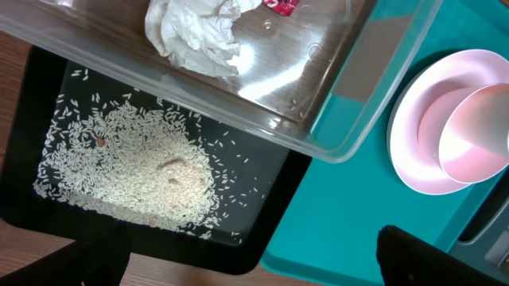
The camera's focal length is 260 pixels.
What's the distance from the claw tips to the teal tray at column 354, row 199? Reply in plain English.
The distance from the fingertips to the teal tray at column 354, row 199 is 0.292 m.

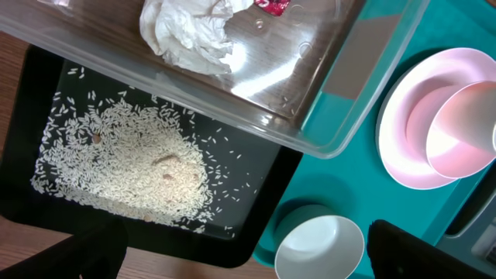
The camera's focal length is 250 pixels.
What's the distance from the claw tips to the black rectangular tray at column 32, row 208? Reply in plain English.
The distance from the fingertips to the black rectangular tray at column 32, row 208 is 0.300 m.

